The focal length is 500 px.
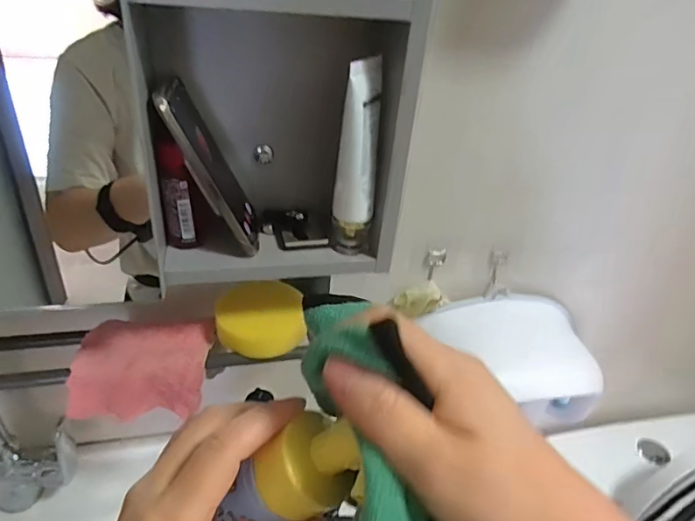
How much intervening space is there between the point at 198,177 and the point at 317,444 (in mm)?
264

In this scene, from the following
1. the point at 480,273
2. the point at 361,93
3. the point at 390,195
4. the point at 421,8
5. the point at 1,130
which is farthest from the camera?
the point at 1,130

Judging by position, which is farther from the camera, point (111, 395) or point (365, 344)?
point (111, 395)

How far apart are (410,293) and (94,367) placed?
14.93 inches

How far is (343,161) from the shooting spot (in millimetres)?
445

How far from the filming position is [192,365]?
50.7cm

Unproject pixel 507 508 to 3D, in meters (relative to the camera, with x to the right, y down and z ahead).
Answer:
(0.060, 0.092, 0.187)

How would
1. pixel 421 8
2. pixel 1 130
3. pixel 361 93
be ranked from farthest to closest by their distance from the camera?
pixel 1 130 → pixel 361 93 → pixel 421 8

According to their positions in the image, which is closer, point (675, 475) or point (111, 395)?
point (111, 395)

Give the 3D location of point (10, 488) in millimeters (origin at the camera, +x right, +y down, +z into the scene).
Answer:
(-411, 279, 613)

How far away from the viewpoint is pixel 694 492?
71.6 centimetres

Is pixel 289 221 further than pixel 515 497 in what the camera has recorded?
Yes

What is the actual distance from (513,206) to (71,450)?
61.9 cm

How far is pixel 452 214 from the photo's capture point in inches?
24.94

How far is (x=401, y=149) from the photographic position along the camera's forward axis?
1.415 feet

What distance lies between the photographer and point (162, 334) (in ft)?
1.780

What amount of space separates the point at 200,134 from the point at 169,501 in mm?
321

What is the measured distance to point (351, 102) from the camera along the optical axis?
0.409 metres

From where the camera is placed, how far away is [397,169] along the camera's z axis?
441mm

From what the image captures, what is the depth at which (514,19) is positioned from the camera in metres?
0.522

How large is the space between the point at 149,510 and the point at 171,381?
31.3 centimetres

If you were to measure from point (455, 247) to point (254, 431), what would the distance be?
0.476 meters

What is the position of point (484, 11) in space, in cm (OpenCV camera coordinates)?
(14.3, -26.0, 52.4)
